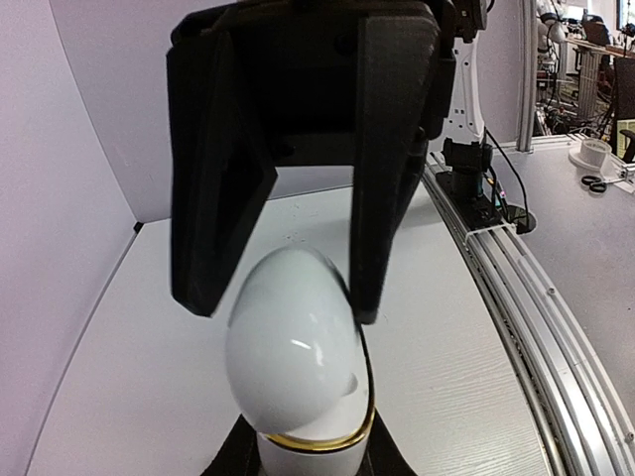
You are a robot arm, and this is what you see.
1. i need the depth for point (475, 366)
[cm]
36.4 cm
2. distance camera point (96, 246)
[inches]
26.3 in
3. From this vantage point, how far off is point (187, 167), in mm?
80 mm
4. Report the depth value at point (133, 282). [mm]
637 mm
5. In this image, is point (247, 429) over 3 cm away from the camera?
yes
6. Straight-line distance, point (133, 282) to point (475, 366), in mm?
638 mm
